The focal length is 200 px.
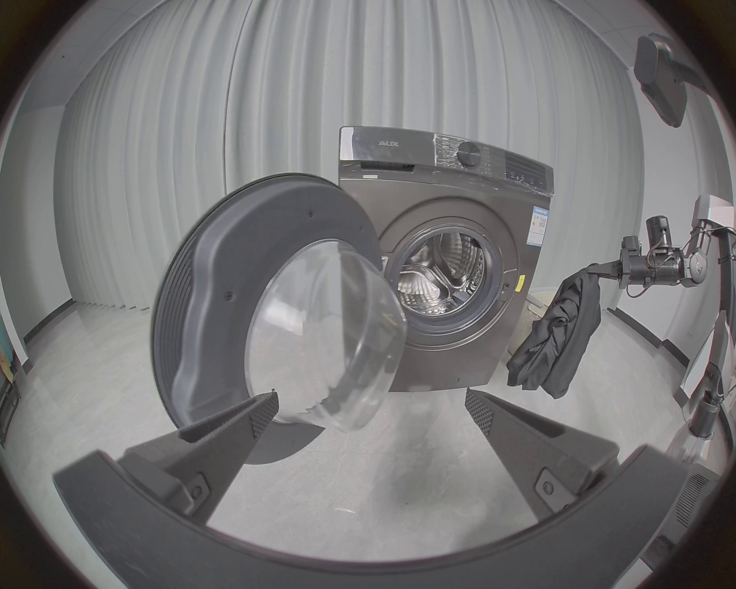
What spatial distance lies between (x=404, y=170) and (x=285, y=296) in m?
0.390

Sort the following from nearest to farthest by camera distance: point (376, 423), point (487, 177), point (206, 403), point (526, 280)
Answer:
point (206, 403) → point (487, 177) → point (526, 280) → point (376, 423)

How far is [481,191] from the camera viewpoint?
1.351 feet

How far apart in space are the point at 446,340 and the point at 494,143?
1032 millimetres

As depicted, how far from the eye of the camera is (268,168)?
2.608ft

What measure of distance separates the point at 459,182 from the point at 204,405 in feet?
1.901

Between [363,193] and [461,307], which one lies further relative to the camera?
[461,307]

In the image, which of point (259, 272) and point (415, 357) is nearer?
point (259, 272)

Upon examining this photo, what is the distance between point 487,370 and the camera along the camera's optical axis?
681mm

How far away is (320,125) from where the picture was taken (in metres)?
0.721

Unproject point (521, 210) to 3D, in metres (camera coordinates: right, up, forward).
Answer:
(0.410, 0.223, 0.427)

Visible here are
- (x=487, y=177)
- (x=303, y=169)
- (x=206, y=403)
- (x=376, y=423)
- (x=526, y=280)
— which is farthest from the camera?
(x=303, y=169)

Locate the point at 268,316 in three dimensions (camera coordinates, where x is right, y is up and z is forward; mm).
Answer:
(-100, -23, 185)

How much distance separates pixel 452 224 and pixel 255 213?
448mm

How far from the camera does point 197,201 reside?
80.2 centimetres

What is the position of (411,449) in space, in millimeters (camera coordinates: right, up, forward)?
(137, -491, 522)

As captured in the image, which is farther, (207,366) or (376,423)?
(376,423)

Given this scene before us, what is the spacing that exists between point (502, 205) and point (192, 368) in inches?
25.35

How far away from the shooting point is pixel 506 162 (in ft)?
1.233

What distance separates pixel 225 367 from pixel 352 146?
1.505ft

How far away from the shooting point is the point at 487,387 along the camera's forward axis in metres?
0.730

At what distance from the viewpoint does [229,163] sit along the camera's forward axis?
2.409ft

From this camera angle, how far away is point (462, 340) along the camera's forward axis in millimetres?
613
